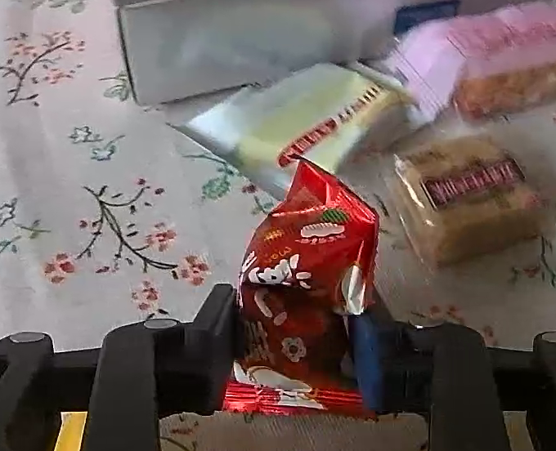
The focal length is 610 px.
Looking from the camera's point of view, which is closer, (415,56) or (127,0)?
(415,56)

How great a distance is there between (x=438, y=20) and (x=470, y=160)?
0.082 m

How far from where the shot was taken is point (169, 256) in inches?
7.66

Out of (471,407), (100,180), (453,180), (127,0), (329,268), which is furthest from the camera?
(127,0)

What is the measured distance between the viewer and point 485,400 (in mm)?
80

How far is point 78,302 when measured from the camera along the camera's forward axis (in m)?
0.184

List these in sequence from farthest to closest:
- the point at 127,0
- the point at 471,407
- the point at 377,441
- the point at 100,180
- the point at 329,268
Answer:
the point at 127,0 → the point at 100,180 → the point at 377,441 → the point at 329,268 → the point at 471,407

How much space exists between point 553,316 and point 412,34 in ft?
0.401

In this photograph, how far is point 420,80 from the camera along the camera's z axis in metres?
0.221

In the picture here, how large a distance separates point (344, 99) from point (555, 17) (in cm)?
10.0

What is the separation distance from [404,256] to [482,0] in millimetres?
125

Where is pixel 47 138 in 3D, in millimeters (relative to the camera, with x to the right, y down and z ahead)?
(-91, -33, 227)

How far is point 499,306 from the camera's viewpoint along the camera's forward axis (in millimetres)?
181

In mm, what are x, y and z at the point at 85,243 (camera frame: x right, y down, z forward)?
(-64, 7, 197)

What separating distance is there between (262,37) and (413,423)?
0.482ft

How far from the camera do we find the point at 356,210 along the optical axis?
13.8 centimetres

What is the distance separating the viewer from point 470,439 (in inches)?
2.78

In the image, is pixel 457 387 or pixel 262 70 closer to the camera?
pixel 457 387

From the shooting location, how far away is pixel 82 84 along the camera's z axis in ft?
0.808

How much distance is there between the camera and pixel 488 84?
21.4cm

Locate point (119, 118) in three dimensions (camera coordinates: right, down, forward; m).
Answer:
(-0.063, -0.042, 0.234)

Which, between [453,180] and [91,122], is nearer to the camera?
[453,180]

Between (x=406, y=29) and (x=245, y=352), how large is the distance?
0.163m
